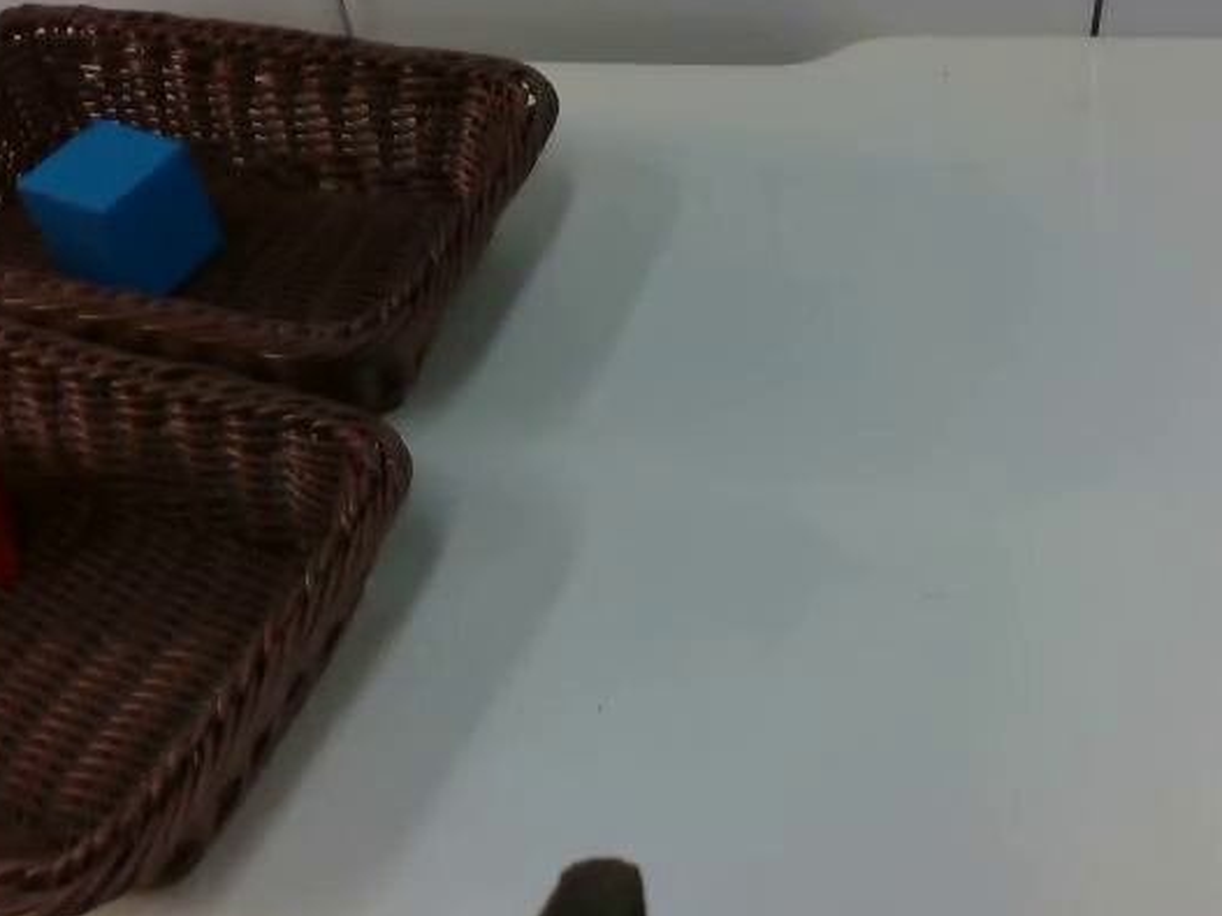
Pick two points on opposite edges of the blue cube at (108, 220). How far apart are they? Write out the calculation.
Real size ≈ 6.6 cm
Opposite edges: (54, 252), (195, 172)
Size in pixels = sqrt((195 - 54)^2 + (252 - 172)^2) = 162 px
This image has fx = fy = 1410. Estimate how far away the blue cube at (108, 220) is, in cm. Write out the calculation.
Depth = focal length * real size / size in pixels = 1410 * 6.6 / 162 = 57.4 cm
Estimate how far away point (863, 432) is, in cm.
55.0
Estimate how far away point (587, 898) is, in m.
0.10
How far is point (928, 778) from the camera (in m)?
0.45
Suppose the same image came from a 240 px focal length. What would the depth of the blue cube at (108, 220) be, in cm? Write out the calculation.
Depth = focal length * real size / size in pixels = 240 * 6.6 / 162 = 9.8 cm
